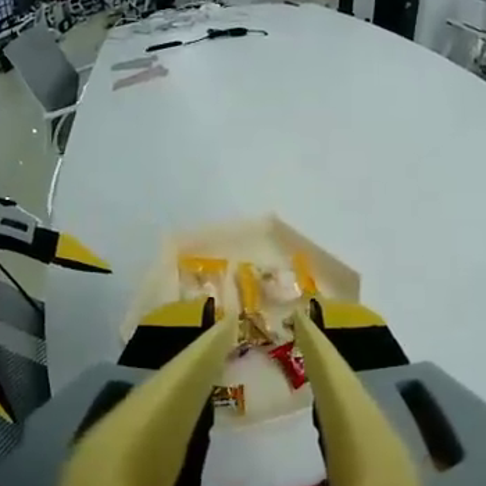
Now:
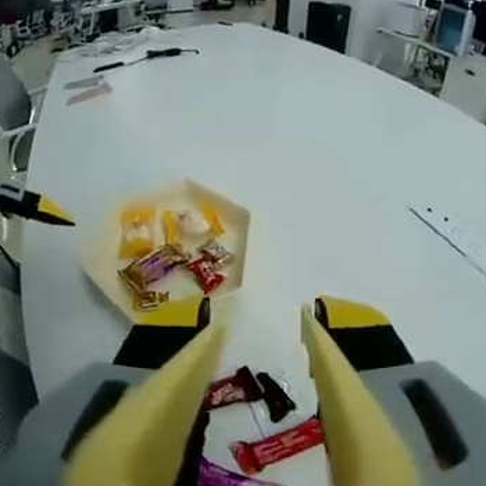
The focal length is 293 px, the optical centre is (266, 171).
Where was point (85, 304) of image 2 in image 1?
hidden
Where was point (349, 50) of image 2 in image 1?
[418, 40]
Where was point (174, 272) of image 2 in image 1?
[252, 354]
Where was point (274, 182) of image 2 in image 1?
[378, 217]
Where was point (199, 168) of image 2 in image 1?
[281, 190]
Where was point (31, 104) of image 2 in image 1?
[79, 83]
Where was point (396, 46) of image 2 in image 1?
[464, 39]
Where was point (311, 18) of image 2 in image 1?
[379, 4]
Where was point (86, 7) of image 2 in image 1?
out of view
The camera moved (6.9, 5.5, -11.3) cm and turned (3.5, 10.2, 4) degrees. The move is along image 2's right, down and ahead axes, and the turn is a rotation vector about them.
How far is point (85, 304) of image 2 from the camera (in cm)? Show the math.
In image 1: hidden, so can't triangulate
Depth ~ 27.1 cm
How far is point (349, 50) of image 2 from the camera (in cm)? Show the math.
In image 1: (418, 40)
Lens distortion: too large to triangulate
Depth ~ 266.3 cm
